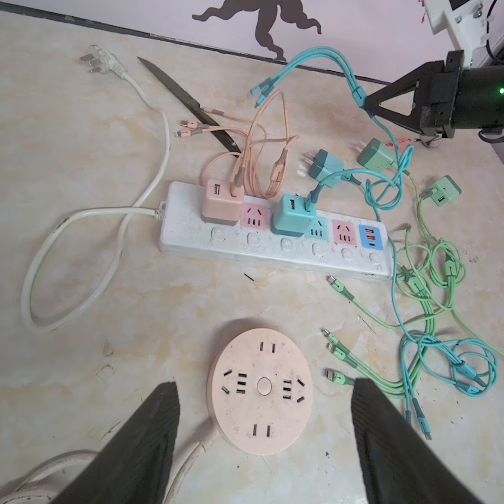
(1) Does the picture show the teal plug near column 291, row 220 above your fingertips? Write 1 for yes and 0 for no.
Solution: 1
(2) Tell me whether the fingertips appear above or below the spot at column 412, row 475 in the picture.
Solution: Above
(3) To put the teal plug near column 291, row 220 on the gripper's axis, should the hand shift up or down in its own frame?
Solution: Down
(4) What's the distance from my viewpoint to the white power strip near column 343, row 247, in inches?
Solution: 14.8 in
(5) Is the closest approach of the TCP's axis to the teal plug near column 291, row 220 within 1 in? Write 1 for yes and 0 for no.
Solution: 0
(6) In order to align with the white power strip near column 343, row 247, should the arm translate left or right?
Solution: Right
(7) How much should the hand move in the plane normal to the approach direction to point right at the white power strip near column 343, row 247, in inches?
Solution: Right 4.1 in, down 3.7 in
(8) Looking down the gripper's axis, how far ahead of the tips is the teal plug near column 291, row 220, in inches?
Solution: 9.2 in
